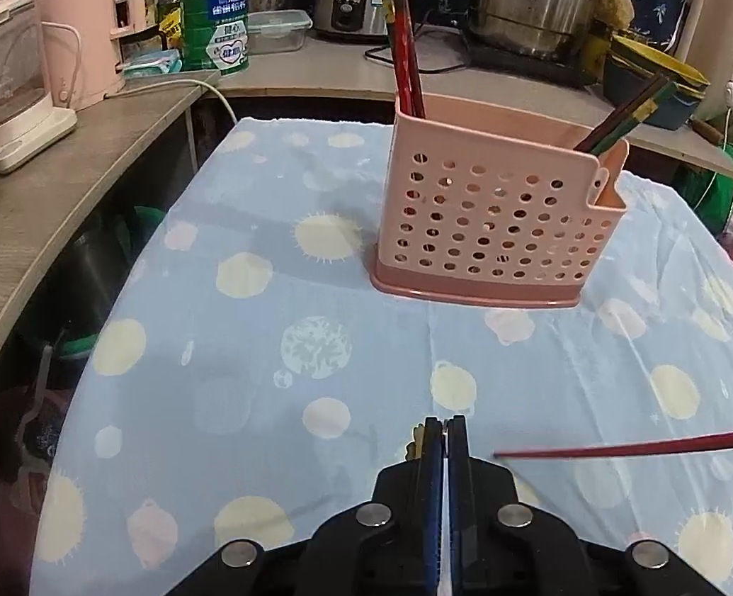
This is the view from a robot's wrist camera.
Query: Give an estimate of the distance between the blue spotted worktop at <218, 395> and point <543, 79>.
Result: Roughly 86.7 centimeters.
Query: i need the depth for the blue spotted worktop at <218, 395>
Result: Roughly 27.7 centimeters.
Query: What's the depth to point <155, 357>?
Result: Roughly 29.3 centimeters.
Query: How far away does point <433, 460> sit from the point where this was shot?
Result: Roughly 10.2 centimeters.
